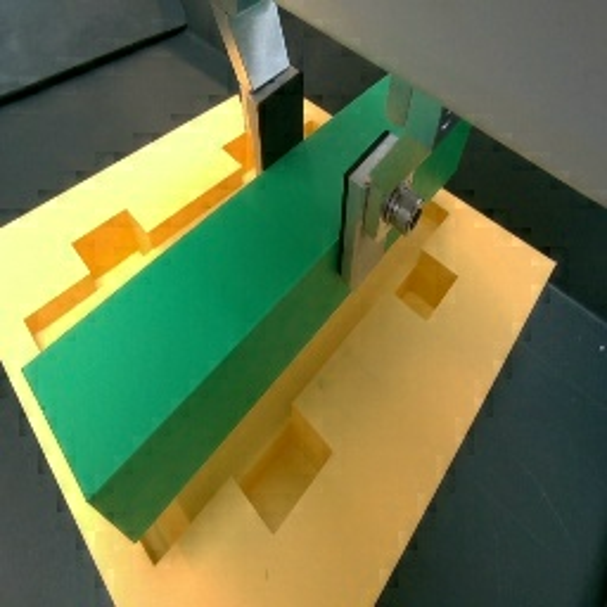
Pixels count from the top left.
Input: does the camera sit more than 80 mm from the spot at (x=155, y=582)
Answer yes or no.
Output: Yes
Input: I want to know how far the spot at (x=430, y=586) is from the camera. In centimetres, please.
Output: Approx. 17.2 cm
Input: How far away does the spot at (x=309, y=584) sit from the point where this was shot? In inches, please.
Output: Approx. 4.8 in
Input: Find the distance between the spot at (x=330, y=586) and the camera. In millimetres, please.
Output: Approx. 122 mm
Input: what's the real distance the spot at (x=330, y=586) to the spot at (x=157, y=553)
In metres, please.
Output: Approx. 0.063 m
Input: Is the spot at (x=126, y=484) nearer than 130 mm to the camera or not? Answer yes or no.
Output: Yes
